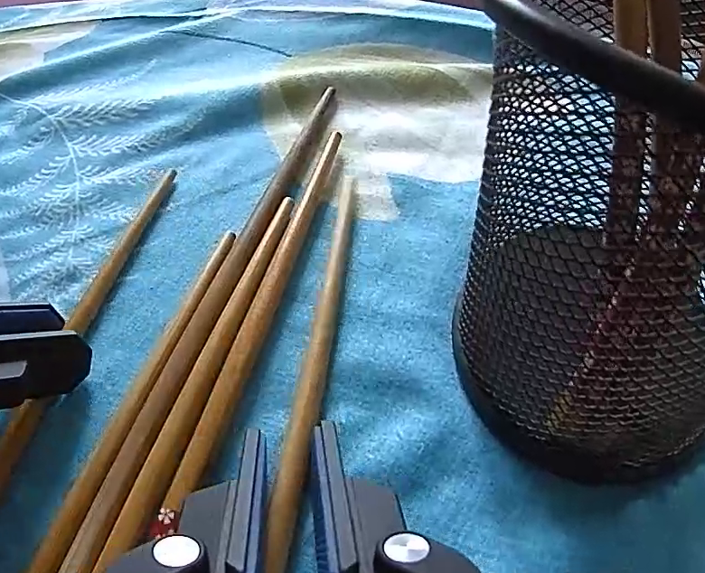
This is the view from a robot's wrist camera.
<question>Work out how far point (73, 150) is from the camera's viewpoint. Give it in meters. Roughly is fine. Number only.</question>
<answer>0.22</answer>
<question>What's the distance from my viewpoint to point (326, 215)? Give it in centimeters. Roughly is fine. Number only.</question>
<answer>18</answer>
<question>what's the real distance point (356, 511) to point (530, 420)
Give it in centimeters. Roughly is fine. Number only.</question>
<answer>5</answer>
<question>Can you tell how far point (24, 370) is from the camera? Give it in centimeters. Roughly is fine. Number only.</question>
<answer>12</answer>
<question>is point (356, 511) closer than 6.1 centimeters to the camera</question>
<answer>No</answer>
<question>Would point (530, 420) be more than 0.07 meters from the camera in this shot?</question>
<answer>Yes</answer>
